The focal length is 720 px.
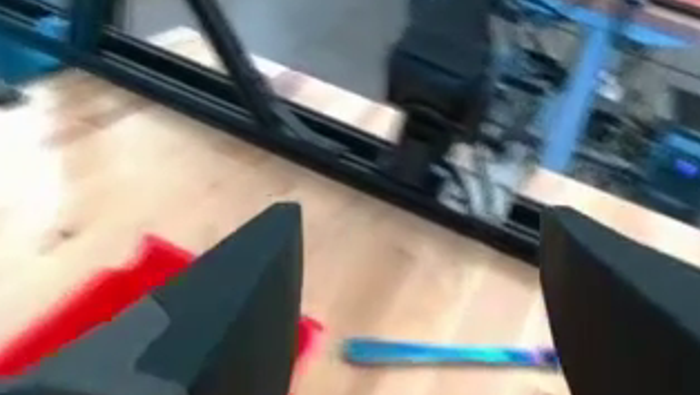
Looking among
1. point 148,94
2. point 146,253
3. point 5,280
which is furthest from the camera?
point 148,94

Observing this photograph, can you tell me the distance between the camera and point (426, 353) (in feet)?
1.620

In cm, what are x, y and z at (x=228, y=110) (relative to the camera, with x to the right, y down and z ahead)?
(-11.5, -8.3, 68.7)

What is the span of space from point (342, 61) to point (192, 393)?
341.6 cm

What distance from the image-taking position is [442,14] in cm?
57.3

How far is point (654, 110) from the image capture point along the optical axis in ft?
9.706

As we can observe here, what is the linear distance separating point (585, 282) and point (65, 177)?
541 millimetres

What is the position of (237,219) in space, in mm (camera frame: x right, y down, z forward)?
(-88, 16, 576)

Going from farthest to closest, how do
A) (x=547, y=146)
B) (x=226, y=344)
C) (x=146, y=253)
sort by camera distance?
(x=547, y=146) → (x=146, y=253) → (x=226, y=344)

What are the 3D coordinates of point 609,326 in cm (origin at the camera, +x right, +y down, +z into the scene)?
(3.0, 1.5, 8.6)

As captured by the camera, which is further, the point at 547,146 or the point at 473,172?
the point at 547,146

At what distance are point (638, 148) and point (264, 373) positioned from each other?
2.915 meters

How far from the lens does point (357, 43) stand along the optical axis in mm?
3653

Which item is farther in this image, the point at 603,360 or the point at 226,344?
the point at 603,360

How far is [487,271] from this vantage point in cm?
59.3

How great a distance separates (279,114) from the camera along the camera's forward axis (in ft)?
2.175

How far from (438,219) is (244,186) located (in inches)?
6.63

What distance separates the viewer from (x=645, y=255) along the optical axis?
8.8cm

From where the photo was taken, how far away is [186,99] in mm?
694

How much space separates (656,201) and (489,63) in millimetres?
2145

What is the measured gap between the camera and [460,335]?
1.711 feet

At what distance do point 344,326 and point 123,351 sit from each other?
442 millimetres

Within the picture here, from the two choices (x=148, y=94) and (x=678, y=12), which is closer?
(x=148, y=94)
